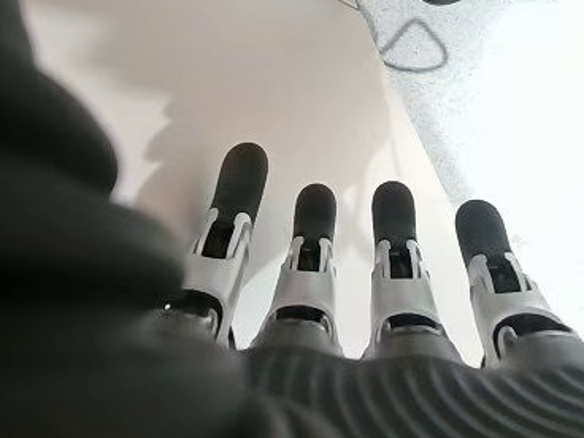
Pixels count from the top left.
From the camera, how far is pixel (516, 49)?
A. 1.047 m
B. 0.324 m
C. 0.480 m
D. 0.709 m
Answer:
C. 0.480 m
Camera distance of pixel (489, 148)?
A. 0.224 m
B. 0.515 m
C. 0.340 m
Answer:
B. 0.515 m
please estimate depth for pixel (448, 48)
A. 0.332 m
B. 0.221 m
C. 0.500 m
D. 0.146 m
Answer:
C. 0.500 m
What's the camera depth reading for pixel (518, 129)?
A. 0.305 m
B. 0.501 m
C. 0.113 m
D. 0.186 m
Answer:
B. 0.501 m
